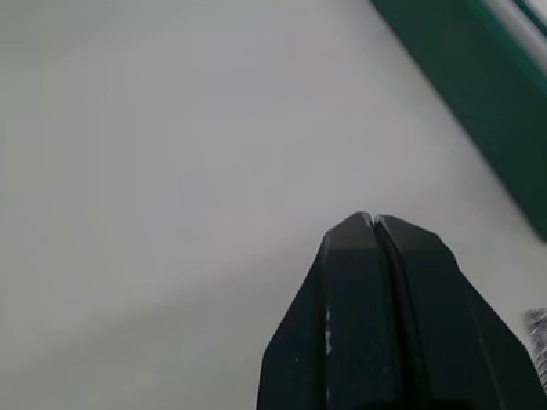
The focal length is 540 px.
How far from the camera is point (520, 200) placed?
17.3 cm

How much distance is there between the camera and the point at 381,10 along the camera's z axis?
215mm

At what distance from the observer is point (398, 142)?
0.640 feet

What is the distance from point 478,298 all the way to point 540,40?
101mm

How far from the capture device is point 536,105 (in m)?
0.141

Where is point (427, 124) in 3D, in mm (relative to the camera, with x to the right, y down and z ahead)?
(57, -30, 196)

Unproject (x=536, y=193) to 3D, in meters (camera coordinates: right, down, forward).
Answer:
(0.082, -0.003, 0.161)

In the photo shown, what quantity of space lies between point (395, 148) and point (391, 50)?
0.148 feet

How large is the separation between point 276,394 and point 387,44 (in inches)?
7.08

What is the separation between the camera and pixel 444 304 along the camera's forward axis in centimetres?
6.7

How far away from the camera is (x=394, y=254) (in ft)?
0.248

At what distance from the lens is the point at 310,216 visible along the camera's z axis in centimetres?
18.8

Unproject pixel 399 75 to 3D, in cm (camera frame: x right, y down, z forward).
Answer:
(5.0, -5.1, 20.7)

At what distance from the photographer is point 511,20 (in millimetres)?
145

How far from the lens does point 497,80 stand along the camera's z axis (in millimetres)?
155

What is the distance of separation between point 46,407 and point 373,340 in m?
0.141
